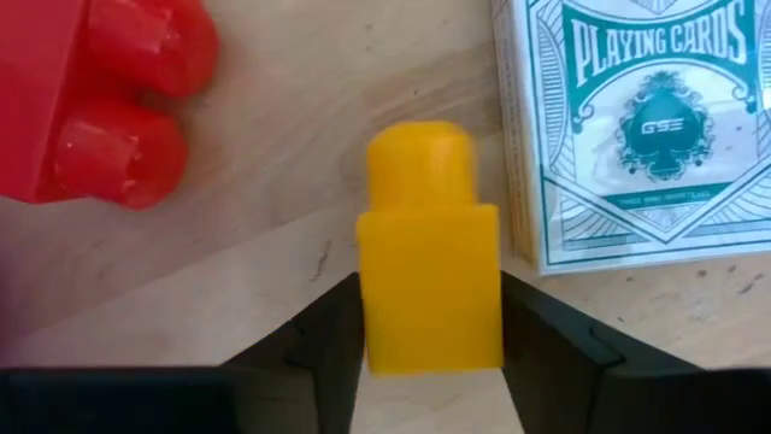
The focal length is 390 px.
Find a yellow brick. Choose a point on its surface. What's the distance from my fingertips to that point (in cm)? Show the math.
Where the fingertips would meet: pixel (424, 285), depth ≈ 10.9 cm
Yellow brick: pixel (428, 258), depth ≈ 8.8 cm
Forward = object depth - fingertip depth = 8.8 - 10.9 = -2.1 cm
Right of the fingertips ≈ -0.1 cm
Down from the fingertips ≈ -1.0 cm
Distance = √(forward² + right² + down²) = √((-2.1)² + (-0.1)² + (-1.0)²) = 2.3 cm
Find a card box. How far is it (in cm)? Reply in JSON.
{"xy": [639, 121], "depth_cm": 9.1}
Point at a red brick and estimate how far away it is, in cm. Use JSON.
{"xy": [98, 97], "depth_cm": 9.1}
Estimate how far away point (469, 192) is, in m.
0.092
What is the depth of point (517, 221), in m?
0.106
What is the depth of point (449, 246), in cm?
8.8
